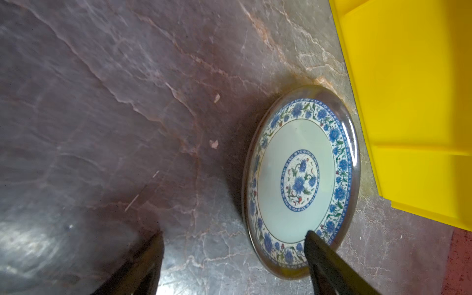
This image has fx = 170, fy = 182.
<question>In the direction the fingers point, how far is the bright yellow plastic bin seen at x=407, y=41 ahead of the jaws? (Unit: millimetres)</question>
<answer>101 mm</answer>
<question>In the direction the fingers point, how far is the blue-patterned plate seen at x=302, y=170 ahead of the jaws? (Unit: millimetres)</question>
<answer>62 mm</answer>
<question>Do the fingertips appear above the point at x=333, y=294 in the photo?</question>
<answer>yes</answer>
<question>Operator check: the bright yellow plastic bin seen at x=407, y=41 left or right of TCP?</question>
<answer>right</answer>
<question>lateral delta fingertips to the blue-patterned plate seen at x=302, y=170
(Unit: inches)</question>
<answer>right 2.5 in</answer>
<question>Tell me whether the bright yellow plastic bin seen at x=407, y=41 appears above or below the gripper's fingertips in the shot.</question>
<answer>above</answer>
